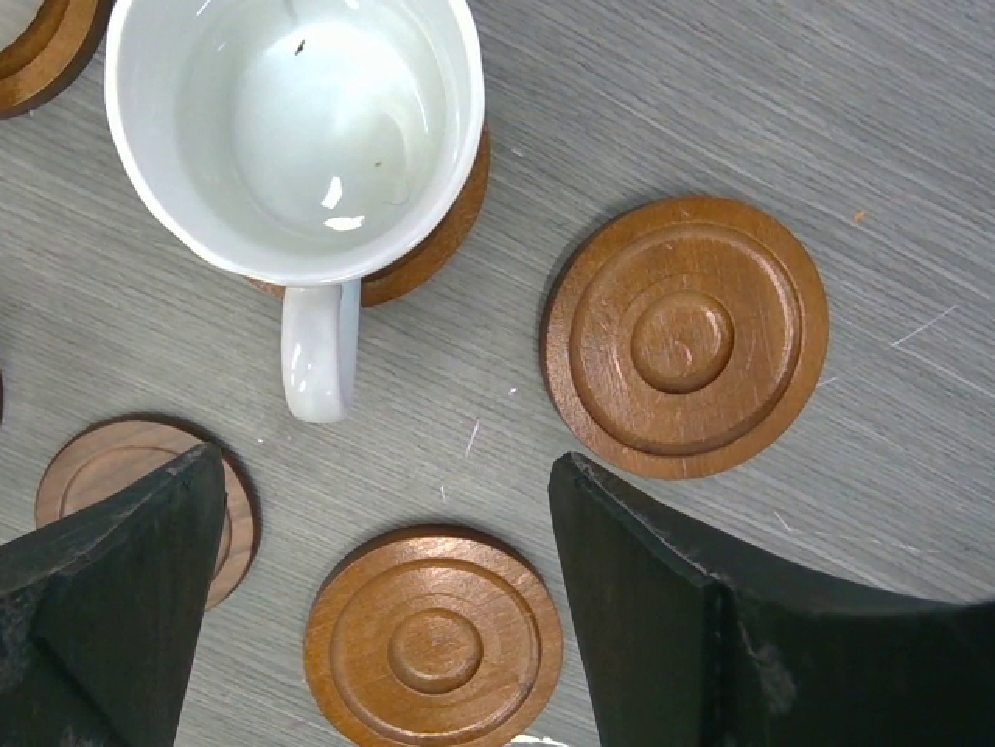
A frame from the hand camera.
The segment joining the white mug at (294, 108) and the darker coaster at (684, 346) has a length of 171 mm.
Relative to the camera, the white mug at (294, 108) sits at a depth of 236 mm.
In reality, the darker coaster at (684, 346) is 109 mm wide.
